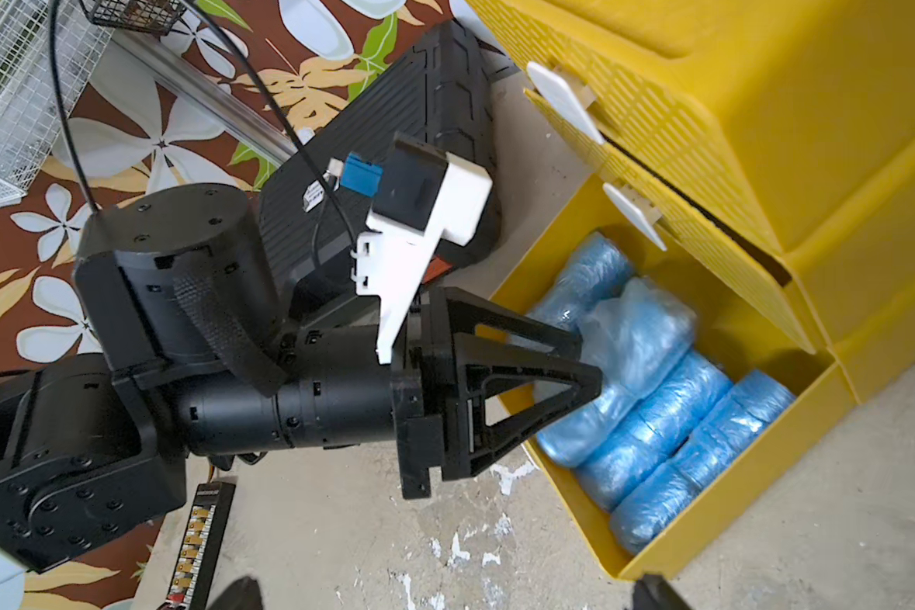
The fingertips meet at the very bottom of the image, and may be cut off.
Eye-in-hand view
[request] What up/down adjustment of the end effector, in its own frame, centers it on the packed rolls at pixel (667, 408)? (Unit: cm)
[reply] It's 8.4 cm down in the gripper's frame.
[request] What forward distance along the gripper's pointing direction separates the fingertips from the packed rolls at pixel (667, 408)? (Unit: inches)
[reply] 6.7 in.
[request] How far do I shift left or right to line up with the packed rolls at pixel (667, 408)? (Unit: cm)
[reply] About 12.0 cm right.
